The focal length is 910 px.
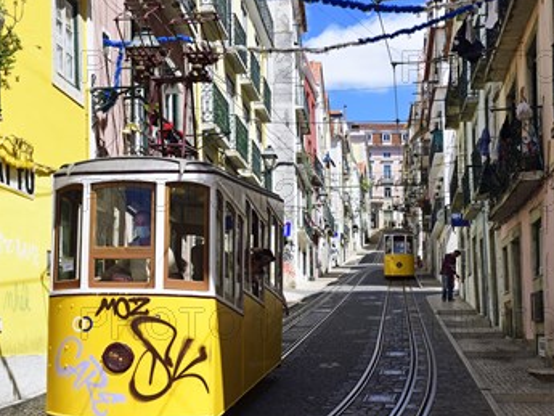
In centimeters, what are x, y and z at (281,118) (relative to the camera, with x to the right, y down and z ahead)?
(22, -434, 4435)

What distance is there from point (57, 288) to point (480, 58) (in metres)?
14.4

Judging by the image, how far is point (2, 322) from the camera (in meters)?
10.9

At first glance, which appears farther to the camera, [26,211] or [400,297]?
[400,297]

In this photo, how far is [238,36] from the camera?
29618mm

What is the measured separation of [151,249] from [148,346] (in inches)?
34.4

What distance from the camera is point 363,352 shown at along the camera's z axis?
17050 mm

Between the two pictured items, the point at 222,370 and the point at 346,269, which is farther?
the point at 346,269

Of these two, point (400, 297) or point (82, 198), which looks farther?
point (400, 297)

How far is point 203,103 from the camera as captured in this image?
79.2ft

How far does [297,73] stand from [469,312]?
2195 cm

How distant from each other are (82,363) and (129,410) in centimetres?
61

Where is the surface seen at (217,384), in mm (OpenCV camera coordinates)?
(-561, 1670, 8572)

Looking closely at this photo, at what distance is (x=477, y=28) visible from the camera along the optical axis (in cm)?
2255

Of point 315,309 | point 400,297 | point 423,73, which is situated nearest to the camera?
point 315,309

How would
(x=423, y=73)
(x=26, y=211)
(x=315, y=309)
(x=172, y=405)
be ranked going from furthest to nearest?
(x=423, y=73) → (x=315, y=309) → (x=26, y=211) → (x=172, y=405)

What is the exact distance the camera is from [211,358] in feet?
27.5

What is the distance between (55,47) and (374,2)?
480cm

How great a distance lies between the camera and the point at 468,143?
2876cm

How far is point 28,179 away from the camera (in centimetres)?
1224

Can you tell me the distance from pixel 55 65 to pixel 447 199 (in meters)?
30.1

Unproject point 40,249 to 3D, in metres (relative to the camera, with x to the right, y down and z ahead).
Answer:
(-3.26, 0.58, 12.50)

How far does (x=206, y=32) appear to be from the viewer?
2397 cm
